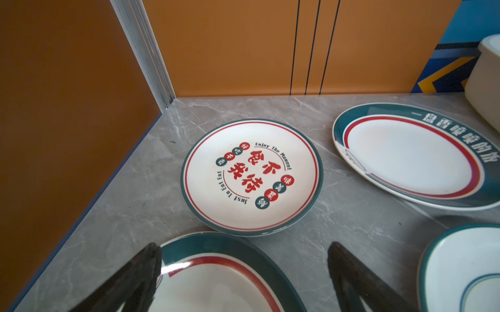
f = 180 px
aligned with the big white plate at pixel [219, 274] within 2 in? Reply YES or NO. NO
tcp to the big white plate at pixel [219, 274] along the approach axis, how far 5 cm
